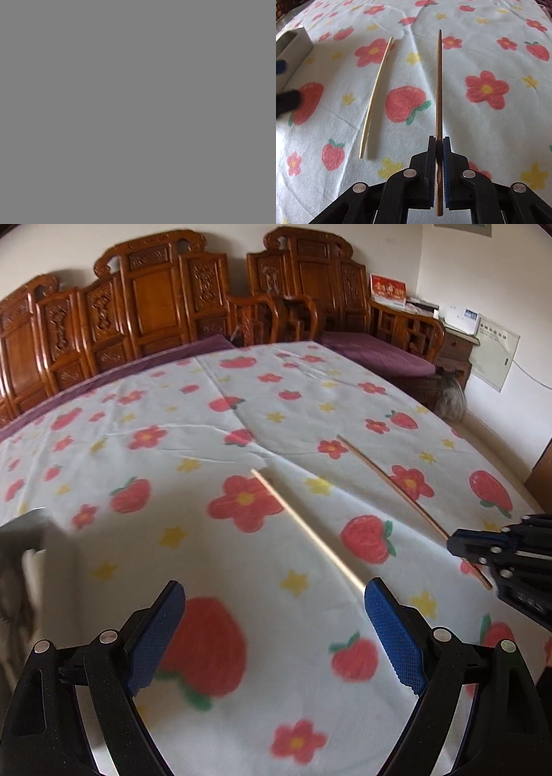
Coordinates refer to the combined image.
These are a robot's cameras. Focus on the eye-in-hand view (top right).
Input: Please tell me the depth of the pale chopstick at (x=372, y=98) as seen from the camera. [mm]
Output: Roughly 191 mm
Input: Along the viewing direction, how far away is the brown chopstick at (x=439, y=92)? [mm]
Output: Roughly 153 mm
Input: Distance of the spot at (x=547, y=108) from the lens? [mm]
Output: Roughly 150 mm
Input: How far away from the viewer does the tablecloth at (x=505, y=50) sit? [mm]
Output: Roughly 206 mm
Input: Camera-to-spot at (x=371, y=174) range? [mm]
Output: Roughly 149 mm
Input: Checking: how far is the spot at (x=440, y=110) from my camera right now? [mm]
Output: Roughly 143 mm
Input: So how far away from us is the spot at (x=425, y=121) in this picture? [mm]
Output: Roughly 169 mm
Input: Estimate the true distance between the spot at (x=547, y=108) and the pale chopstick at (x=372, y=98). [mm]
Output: Roughly 217 mm
